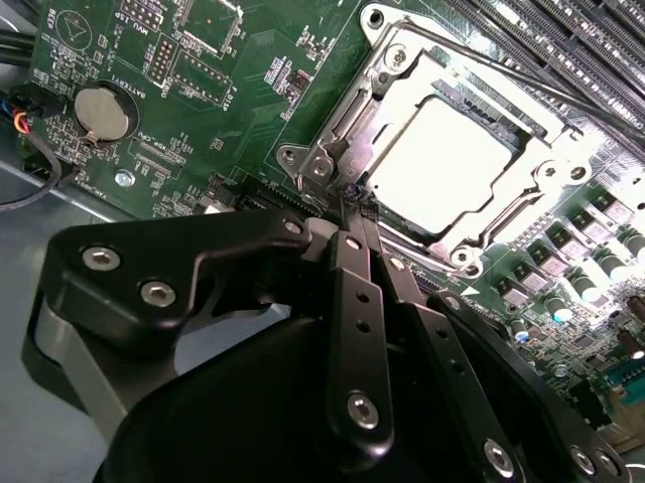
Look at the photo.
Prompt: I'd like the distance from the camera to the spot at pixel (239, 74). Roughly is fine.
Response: 14 cm

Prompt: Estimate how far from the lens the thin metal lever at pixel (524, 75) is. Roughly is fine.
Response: 13 cm

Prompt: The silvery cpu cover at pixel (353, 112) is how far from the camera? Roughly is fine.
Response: 14 cm

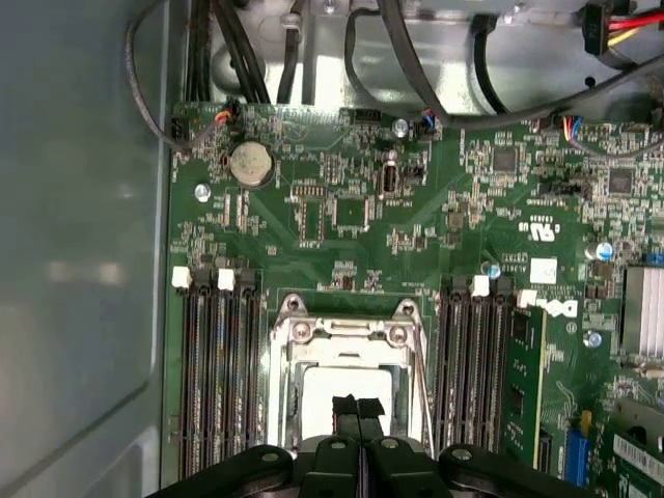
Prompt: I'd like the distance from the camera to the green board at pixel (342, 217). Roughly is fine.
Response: 20 cm

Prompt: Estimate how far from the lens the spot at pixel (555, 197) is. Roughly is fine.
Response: 20 cm

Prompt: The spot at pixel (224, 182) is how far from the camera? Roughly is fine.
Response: 20 cm

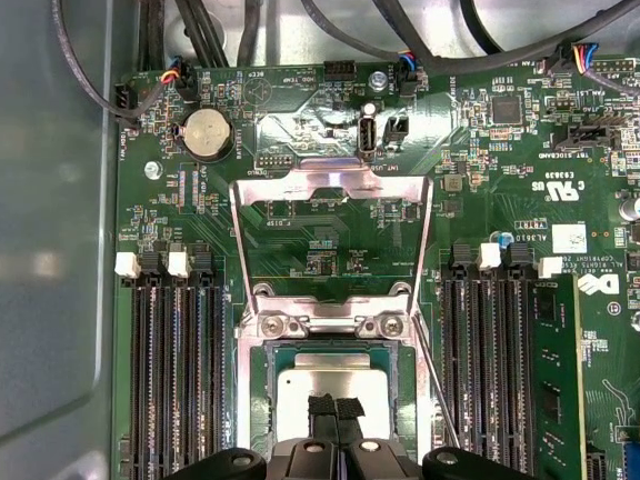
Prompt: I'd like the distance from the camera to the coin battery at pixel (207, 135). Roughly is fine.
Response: 18 cm

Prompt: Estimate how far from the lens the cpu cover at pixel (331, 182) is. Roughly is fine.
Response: 18 cm

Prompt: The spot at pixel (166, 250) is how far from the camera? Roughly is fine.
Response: 18 cm

